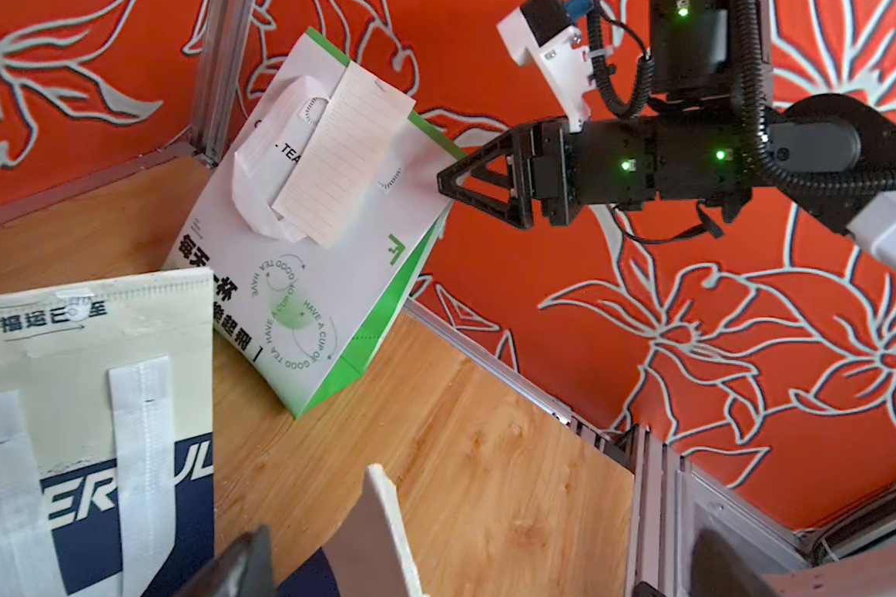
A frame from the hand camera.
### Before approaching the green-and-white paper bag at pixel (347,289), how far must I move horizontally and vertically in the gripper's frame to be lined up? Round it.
0.11 meters left, 0.13 meters down

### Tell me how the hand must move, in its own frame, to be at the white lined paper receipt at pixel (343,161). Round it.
0.12 meters left, 0.04 meters down, 0.37 meters forward

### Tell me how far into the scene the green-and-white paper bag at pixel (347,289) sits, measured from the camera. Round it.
0.45 meters

